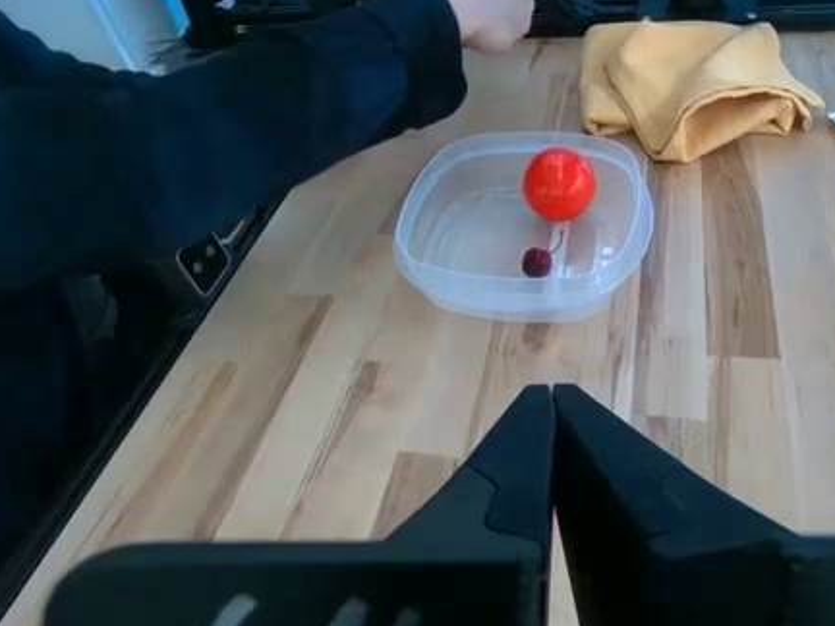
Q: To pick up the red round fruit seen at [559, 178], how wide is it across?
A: 5.1 centimeters
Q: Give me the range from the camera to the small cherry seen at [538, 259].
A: 44.9 centimeters
